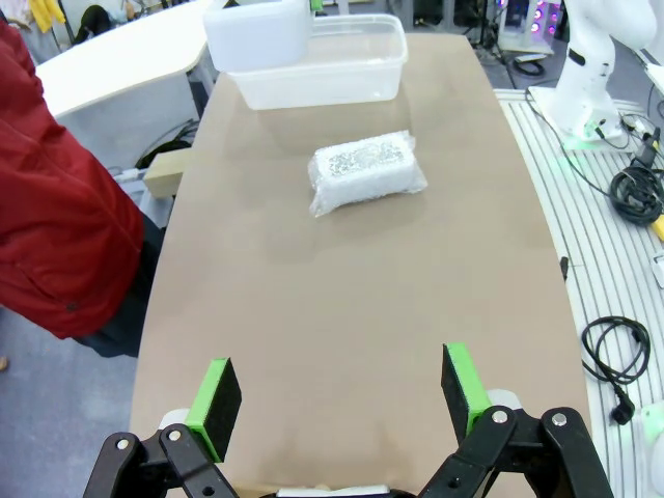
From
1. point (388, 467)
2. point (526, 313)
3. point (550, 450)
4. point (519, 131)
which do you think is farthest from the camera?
point (519, 131)

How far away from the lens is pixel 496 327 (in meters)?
0.442

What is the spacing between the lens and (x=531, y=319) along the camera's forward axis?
0.440 metres

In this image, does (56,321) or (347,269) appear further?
(56,321)

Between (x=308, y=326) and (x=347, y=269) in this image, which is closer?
(x=308, y=326)

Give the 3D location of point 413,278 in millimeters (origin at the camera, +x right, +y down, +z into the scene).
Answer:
(104, 31, 489)

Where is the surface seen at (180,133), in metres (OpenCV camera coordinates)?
(-0.941, -0.744, 2.091)

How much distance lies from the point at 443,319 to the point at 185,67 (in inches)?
34.41

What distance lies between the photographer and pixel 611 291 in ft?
1.877

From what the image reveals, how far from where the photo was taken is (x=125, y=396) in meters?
1.365

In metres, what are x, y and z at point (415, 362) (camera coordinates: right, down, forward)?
(0.098, 0.129, 0.434)

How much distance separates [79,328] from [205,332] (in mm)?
353

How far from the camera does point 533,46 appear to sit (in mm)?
2140

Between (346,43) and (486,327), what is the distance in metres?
0.619

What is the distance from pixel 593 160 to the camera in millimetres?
722

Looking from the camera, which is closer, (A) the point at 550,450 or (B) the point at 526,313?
(A) the point at 550,450

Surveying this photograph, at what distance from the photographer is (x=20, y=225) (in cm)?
44.2

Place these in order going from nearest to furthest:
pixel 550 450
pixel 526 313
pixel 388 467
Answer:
pixel 550 450 < pixel 388 467 < pixel 526 313

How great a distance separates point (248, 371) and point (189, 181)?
360 millimetres

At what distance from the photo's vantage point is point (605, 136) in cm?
73.0

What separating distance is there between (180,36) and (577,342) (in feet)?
4.129

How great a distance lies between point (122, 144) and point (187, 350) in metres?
2.223

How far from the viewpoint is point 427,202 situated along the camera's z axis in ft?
1.793
